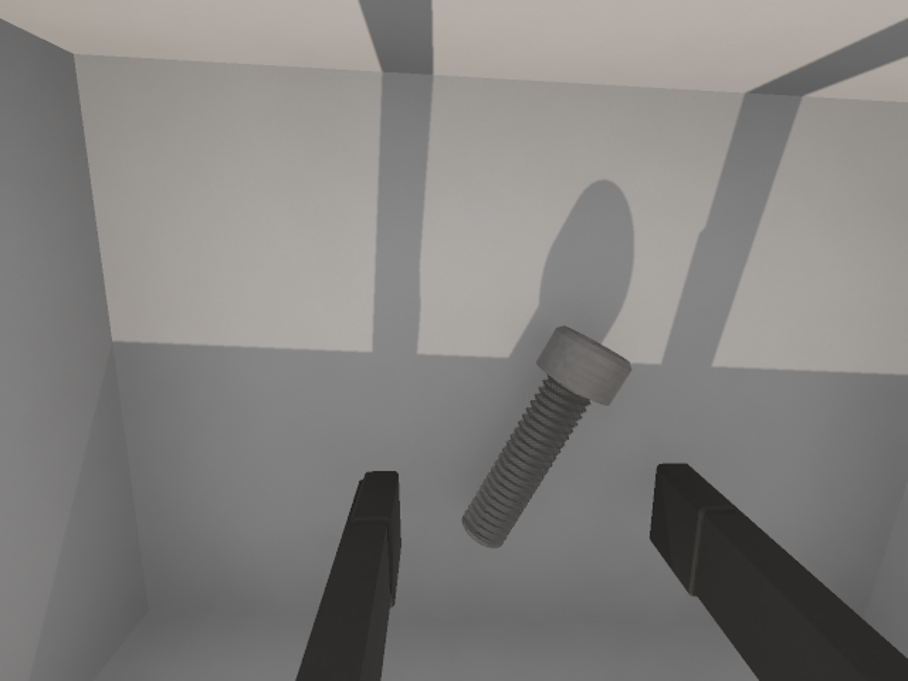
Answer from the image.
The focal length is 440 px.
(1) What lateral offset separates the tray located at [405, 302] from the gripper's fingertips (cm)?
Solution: Should be 2.9 cm left.
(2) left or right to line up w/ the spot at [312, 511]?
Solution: It's left for the spot at [312, 511].
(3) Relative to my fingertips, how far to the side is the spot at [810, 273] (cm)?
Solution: Should be 6.7 cm right.
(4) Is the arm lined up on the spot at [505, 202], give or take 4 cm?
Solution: no
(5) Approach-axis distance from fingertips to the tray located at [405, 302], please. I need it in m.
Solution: Something like 0.011 m.
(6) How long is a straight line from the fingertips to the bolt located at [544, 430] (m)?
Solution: approx 0.021 m
